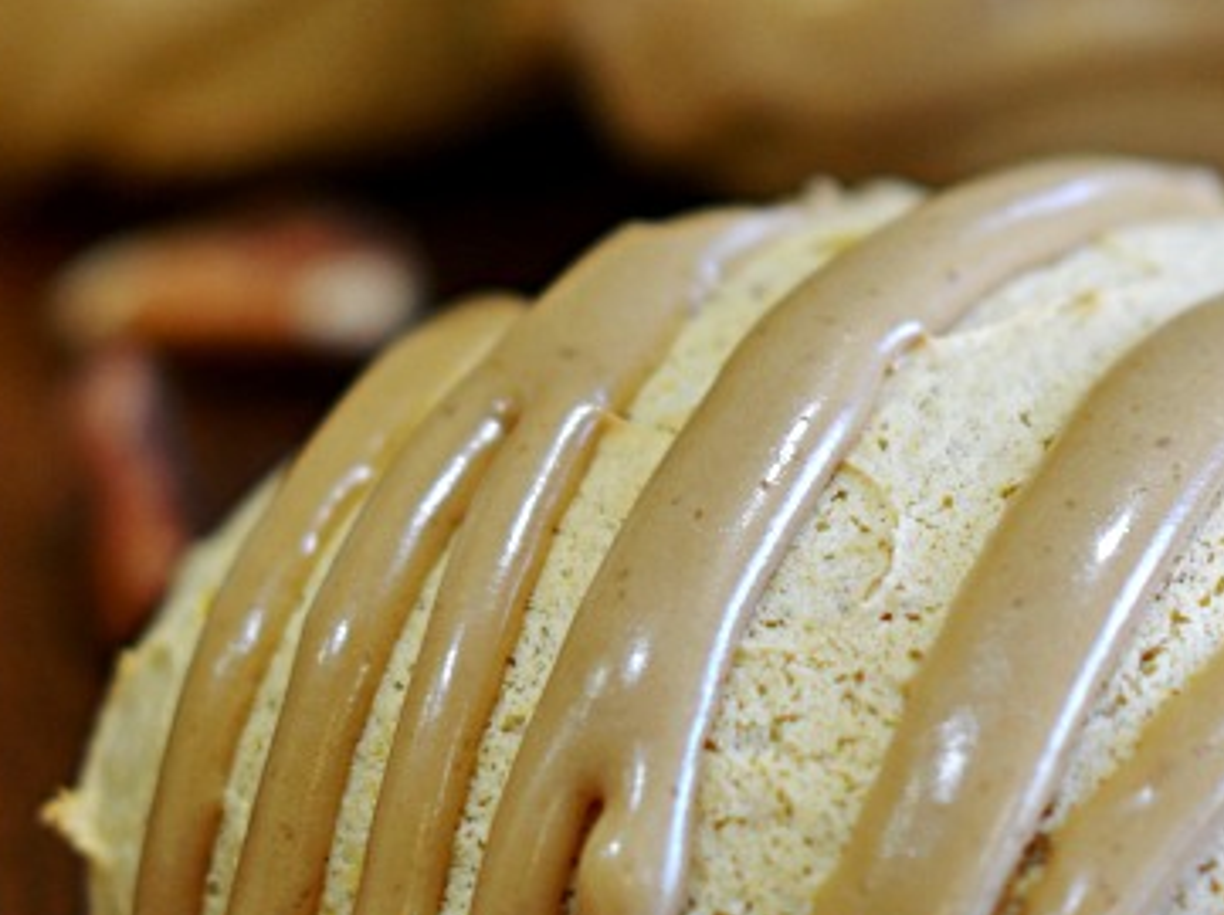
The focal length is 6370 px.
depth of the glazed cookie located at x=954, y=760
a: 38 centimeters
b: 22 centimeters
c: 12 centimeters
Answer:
b
